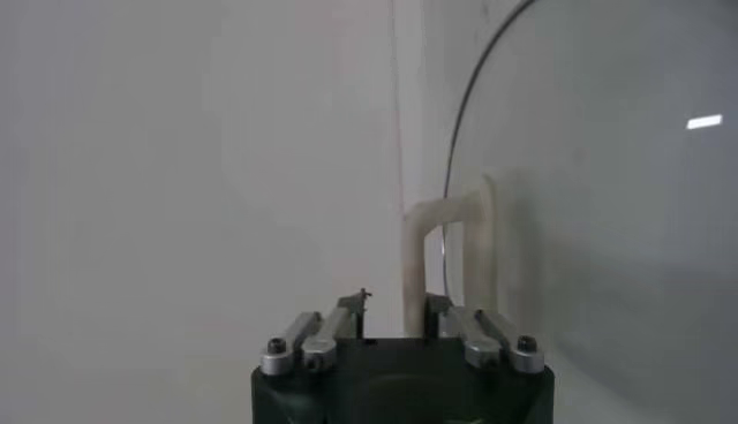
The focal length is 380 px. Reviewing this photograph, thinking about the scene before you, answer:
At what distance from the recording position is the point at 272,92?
482 mm

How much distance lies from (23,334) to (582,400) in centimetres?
57.4

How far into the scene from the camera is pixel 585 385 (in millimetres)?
168

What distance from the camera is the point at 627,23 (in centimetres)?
13.0

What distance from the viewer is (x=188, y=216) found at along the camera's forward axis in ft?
1.532

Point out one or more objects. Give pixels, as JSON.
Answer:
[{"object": "handle", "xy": [480, 248]}]

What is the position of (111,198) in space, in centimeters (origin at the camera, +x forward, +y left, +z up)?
(45.2, 31.2, 1.8)

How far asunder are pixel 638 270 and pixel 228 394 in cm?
48.9

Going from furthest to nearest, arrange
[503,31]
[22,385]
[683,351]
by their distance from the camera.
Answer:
[22,385], [503,31], [683,351]

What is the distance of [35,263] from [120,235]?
98mm

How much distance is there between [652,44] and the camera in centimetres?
12.3

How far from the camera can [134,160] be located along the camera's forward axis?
1.492ft

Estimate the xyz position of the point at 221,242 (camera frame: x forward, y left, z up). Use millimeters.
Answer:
(474, 187, -36)

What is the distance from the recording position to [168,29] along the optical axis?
461 mm

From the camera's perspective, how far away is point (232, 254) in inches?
18.77

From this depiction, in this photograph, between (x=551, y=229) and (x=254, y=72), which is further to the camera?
(x=254, y=72)

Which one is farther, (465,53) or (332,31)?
(332,31)

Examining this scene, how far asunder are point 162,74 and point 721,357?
0.543 m
